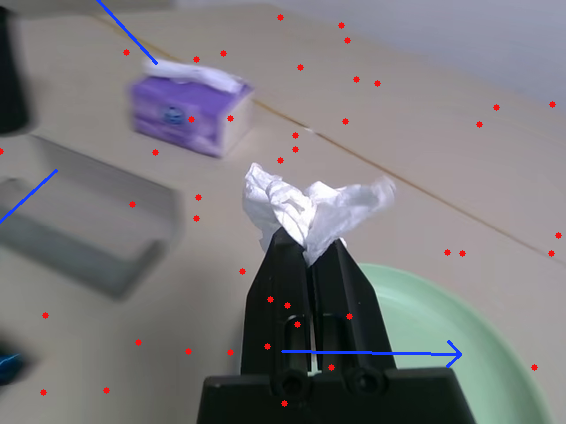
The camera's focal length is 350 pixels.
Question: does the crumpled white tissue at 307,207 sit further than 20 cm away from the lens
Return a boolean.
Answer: false

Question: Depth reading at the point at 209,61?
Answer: Roughly 62.2 cm.

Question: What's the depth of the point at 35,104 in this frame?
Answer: Estimated at 41.2 cm.

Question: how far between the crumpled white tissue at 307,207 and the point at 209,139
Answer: The distance is about 29.5 cm.

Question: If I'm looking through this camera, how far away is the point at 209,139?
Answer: Looks like 39.2 cm.

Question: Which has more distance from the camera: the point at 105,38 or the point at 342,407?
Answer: The point at 105,38 is the farther one.

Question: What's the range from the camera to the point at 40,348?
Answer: 22.0 cm, roughly.

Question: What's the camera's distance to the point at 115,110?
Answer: I'd estimate 43.7 cm.

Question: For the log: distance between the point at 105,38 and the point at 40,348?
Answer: Estimated: 56.7 cm.

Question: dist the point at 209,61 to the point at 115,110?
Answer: About 24.8 cm.

